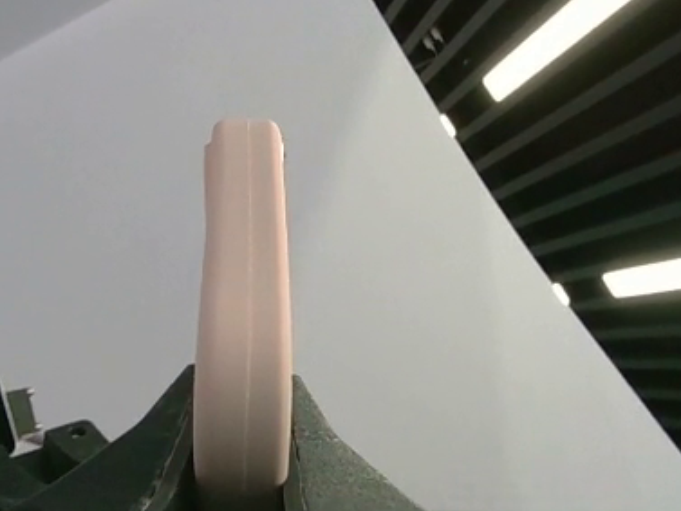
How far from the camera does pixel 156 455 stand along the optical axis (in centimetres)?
9.2

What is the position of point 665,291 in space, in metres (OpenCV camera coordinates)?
(1.147, 0.133, 2.623)

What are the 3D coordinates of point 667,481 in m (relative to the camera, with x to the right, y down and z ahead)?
(0.416, 0.289, 0.926)

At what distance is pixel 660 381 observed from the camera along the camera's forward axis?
3011 mm

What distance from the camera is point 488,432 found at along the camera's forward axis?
88.6 cm

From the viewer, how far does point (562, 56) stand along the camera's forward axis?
96.48 inches

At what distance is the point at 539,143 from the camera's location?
2815 mm

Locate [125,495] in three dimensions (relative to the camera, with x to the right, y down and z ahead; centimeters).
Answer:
(-2.5, 2.8, 7.8)

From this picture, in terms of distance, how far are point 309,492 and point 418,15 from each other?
3172 mm

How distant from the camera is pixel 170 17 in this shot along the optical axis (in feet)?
2.858

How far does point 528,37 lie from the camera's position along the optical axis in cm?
252.1

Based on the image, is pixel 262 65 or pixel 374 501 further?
pixel 262 65

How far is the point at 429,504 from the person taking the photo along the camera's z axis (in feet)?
2.781

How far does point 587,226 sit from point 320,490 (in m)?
2.912

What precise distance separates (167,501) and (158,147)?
803 millimetres

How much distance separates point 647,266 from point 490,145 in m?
0.797

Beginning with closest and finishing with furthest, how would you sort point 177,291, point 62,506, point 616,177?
1. point 62,506
2. point 177,291
3. point 616,177

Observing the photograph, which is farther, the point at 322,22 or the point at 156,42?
the point at 322,22

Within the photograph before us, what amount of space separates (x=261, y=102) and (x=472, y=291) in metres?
0.357

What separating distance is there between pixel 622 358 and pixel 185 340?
2.682m

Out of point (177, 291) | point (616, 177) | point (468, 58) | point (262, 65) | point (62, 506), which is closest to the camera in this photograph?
point (62, 506)

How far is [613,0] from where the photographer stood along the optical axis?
2178 millimetres

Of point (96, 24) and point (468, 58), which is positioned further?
point (468, 58)
